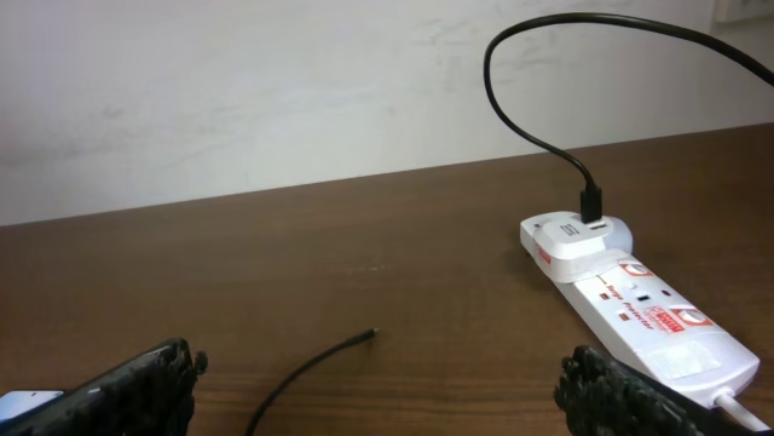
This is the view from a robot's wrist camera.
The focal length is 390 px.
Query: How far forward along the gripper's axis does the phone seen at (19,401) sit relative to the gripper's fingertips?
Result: That'd be 17.0 centimeters.
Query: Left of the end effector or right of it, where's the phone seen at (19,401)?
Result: For the phone seen at (19,401), it's left.
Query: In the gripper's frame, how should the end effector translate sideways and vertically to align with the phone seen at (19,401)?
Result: Move 31.9 centimeters left and 21.7 centimeters down.
